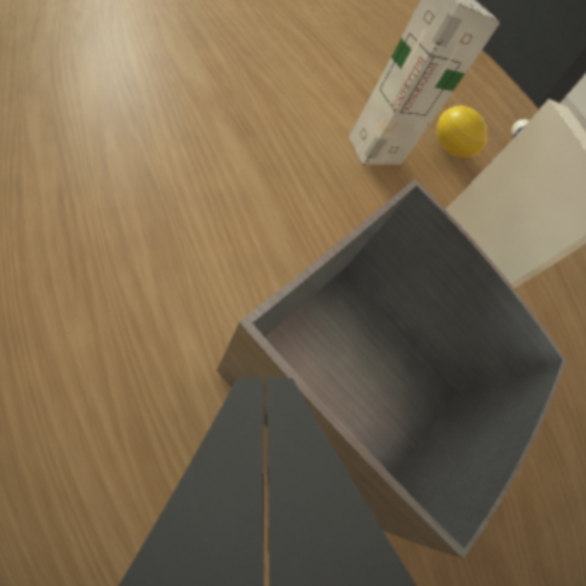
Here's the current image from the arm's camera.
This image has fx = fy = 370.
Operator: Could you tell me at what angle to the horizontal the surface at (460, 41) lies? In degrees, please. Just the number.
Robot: 90
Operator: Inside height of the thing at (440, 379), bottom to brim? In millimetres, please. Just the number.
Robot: 114
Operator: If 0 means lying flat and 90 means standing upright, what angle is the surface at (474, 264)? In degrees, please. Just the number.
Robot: 89
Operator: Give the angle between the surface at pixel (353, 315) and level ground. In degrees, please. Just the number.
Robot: 0
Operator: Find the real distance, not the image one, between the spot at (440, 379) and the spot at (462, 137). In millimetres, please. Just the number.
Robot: 277
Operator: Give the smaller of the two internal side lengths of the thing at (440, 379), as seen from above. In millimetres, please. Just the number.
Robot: 132
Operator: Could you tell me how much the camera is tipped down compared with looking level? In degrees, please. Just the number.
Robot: 63
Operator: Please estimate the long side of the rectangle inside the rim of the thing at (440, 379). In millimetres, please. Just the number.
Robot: 148
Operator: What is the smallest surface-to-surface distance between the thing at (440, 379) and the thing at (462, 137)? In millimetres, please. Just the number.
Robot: 226
